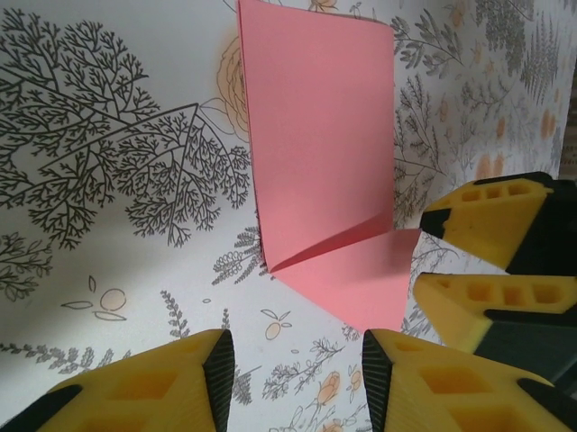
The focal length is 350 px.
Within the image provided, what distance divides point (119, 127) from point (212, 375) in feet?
0.241

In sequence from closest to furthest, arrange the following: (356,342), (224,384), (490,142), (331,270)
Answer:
(224,384) < (331,270) < (356,342) < (490,142)

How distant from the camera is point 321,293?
178mm

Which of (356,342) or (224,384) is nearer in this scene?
(224,384)

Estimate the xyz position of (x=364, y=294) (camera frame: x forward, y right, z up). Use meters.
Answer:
(0.204, 0.042, -0.045)

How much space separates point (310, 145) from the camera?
0.515ft

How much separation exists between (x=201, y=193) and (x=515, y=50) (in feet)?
1.153

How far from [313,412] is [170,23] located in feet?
0.627

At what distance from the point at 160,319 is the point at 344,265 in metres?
0.099

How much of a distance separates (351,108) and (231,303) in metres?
0.108

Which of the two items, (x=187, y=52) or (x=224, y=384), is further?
(x=187, y=52)

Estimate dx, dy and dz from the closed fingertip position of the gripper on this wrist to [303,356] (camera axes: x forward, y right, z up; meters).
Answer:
(0.082, 0.004, -0.036)

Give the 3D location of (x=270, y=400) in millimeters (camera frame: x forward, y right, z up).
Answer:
(164, -10, -86)

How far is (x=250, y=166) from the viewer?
0.445 feet

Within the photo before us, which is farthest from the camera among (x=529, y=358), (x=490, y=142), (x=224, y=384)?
(x=490, y=142)

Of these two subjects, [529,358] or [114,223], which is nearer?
[114,223]

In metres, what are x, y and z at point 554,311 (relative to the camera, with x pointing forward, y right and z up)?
(0.131, 0.099, -0.036)

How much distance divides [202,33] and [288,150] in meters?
0.055

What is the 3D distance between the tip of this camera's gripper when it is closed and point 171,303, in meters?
0.051

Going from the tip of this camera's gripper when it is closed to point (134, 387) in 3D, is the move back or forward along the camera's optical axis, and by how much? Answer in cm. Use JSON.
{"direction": "back", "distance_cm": 2.4}

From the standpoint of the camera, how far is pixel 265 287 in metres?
0.151

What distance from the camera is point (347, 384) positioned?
209mm

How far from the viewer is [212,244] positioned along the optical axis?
0.129 metres

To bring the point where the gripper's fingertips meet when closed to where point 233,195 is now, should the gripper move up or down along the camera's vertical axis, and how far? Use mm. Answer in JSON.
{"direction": "up", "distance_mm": 42}

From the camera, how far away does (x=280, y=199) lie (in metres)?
0.149

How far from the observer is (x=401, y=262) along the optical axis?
22.4cm

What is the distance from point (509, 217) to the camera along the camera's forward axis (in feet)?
0.622
